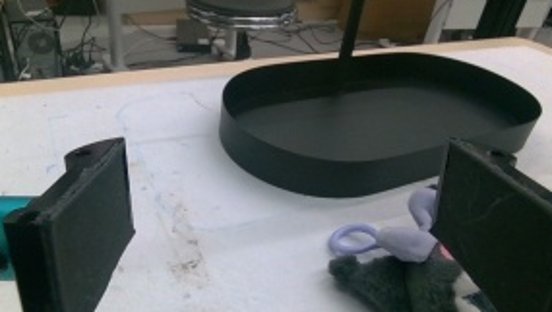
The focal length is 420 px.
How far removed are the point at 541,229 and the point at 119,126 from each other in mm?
303

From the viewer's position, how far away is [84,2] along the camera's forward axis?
225.9 centimetres

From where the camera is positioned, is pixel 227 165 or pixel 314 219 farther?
pixel 227 165

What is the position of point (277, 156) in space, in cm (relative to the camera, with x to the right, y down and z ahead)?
(0.1, 0.0, 27.3)

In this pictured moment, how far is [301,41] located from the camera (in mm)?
2518

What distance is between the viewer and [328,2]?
2807 millimetres

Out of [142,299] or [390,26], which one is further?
[390,26]

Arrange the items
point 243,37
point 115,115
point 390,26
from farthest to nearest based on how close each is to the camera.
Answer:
1. point 390,26
2. point 243,37
3. point 115,115

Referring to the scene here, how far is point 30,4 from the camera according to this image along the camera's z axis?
4.726 ft

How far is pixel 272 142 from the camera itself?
1.092 feet

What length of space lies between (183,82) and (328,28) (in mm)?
2591

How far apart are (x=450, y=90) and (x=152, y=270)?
14.81 inches

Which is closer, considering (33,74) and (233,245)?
(233,245)

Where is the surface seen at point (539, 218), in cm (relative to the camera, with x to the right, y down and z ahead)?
(4.6, 1.1, 7.6)

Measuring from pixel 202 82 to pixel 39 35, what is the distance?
127.8 centimetres

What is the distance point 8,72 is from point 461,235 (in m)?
1.516

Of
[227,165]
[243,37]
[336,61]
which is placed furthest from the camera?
[243,37]

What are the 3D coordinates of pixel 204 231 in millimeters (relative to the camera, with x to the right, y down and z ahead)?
(-42, 44, 242)

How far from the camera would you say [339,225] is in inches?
10.34

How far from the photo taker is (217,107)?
1.217 ft

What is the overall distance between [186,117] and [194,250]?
0.152 meters

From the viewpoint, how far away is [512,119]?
1.339 ft

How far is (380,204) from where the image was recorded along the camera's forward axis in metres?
0.286
